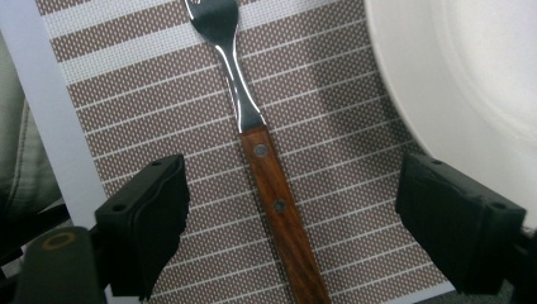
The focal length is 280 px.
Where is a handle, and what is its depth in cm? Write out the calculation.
Pixel: (293, 247)
Endpoints: (268, 223), (297, 213)
Apparent size = √((297 − 268)² + (223 − 213)²) = 31 px
Physical size ≈ 1.4 cm
Depth = focal length × physical size ÷ apparent size = 280 × 1.4 ÷ 31 = 12.6 cm
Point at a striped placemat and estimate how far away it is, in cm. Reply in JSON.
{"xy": [141, 67], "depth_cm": 13.3}
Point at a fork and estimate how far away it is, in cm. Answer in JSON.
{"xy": [213, 14], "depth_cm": 12.8}
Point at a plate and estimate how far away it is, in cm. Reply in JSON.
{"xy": [455, 46], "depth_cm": 12.2}
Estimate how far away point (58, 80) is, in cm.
13.3
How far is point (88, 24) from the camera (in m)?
0.13
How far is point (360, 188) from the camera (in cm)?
14.0
